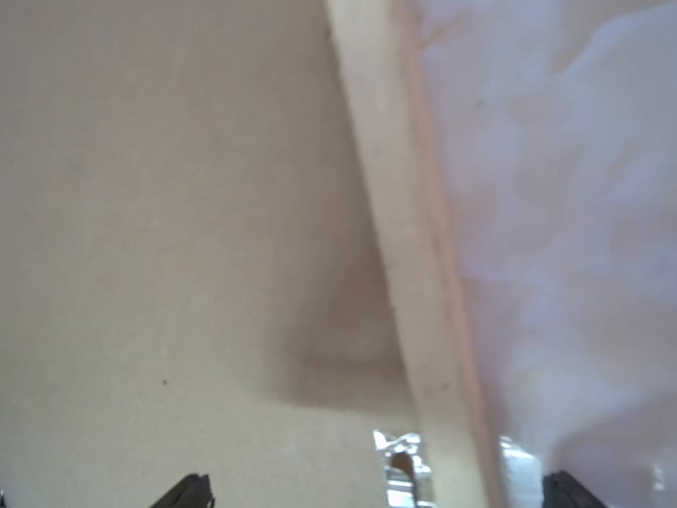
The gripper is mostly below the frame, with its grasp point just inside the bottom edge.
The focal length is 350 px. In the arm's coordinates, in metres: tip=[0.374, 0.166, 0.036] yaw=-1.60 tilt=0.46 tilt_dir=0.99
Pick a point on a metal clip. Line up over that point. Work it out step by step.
Metal clip: at (404, 480)
Spot straight below the gripper: (398, 440)
Gap right in the image ≈ 0.002 m
Gap up in the image ≈ -0.014 m
Image right, in the arm's axes = (cos(yaw), sin(yaw)) = (cos(-1.60), sin(-1.60)) = (-0.029, -1.000)
Image up, in the arm's axes = (-sin(yaw), cos(yaw)) = (1.000, -0.029)
Move = gap right × image right + gap up × image up = 0.002 × (-0.029, -1.000) + (-0.014) × (1.000, -0.029) = (-0.014, -0.002) m
Goal = tip + move = (0.374, 0.166) + (-0.014, -0.002) = (0.360, 0.164) m
Distance to move = √((-0.014)² + (-0.002)²) = 0.014 m
Lined up before the move (within 0.02 m)? 0.014 < 0.02, so yes
